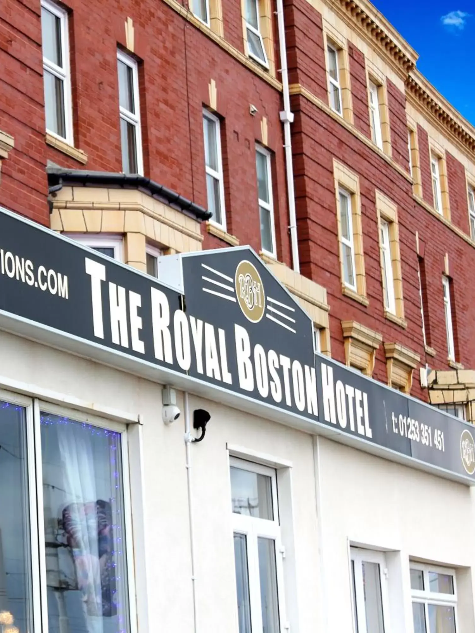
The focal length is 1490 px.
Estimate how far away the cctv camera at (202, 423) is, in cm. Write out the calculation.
Opposite edges: (199, 408), (199, 442)
Real size ≈ 37.3 cm
Size in the image = 442 − 408 = 34 px
Depth = focal length × real size ÷ size in the image = 1490 × 37.3 ÷ 34 = 1634.6 cm
